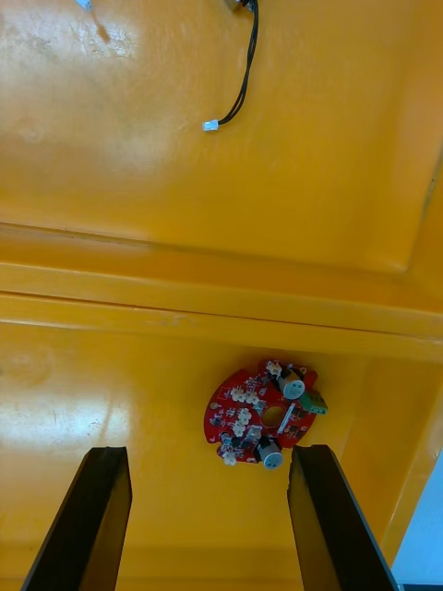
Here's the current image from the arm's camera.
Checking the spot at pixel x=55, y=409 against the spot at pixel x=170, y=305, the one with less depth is the spot at pixel x=170, y=305.
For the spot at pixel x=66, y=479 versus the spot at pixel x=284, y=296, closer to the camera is the spot at pixel x=284, y=296.
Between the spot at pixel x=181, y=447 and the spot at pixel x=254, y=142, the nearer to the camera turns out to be the spot at pixel x=254, y=142.
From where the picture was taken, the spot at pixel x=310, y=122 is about 22 centimeters away.
